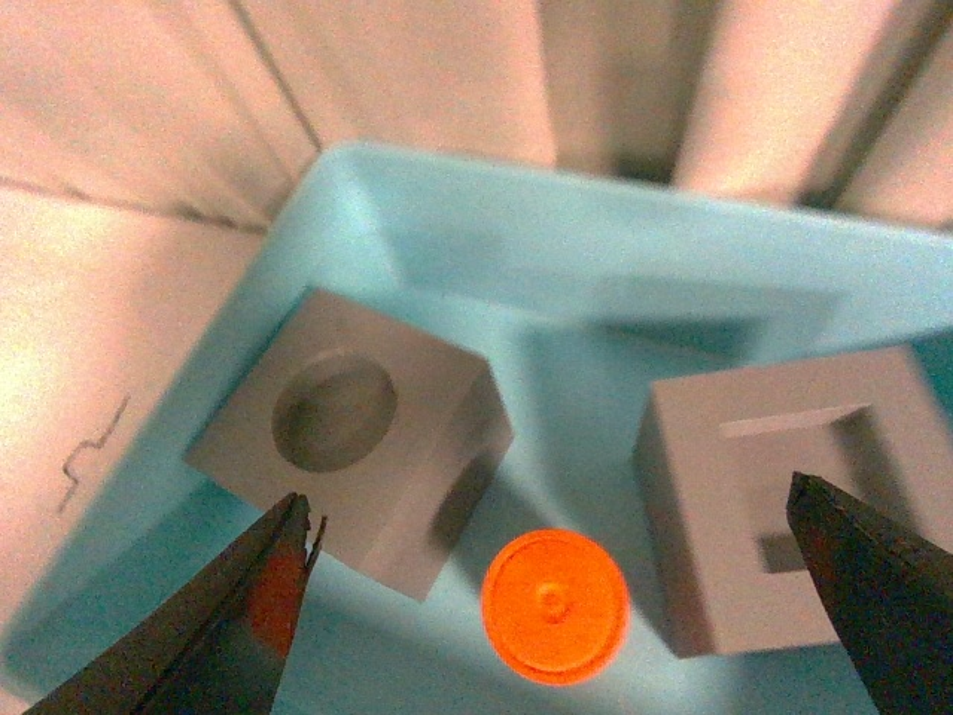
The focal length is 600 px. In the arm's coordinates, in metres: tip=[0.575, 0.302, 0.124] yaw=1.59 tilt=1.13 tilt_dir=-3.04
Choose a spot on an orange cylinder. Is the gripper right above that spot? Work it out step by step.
Orange cylinder: at (554, 605)
Where the gripper would land: (552, 618)
Offset right in the picture ≈ 0.001 m
Offset up in the picture ≈ 0.003 m
Picture right, in the arm's axes = (cos(yaw), sin(yaw)) = (cos(1.59), sin(1.59)) = (-0.019, 1.000)
Picture up, in the arm's axes = (-sin(yaw), cos(yaw)) = (-1.000, -0.019)
Move = offset right * picture right + offset up * picture up = 0.001 * (-0.019, 1.000) + 0.003 * (-1.000, -0.019) = (-0.003, 0.001) m
New position = tip + move = (0.575, 0.302) + (-0.003, 0.001) = (0.572, 0.303) m
Distance to move = sqrt((-0.003)^2 + 0.001^2) = 0.003 m
Lined up (within 0.02 m)? 0.003 < 0.02, so yes
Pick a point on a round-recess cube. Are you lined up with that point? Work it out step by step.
Round-recess cube: at (356, 432)
Where the gripper would land: (552, 618)
Offset right in the picture ≈ -0.071 m
Offset up in the picture ≈ 0.067 m
Picture right, in the arm's axes = (cos(yaw), sin(yaw)) = (cos(1.59), sin(1.59)) = (-0.019, 1.000)
Picture up, in the arm's axes = (-sin(yaw), cos(yaw)) = (-1.000, -0.019)
Move = offset right * picture right + offset up * picture up = -0.071 * (-0.019, 1.000) + 0.067 * (-1.000, -0.019) = (-0.066, -0.072) m
New position = tip + move = (0.575, 0.302) + (-0.066, -0.072) = (0.509, 0.230) m
Distance to move = sqrt((-0.066)^2 + (-0.072)^2) = 0.098 m
Lined up (within 0.02 m)? 0.098 >= 0.02, so no
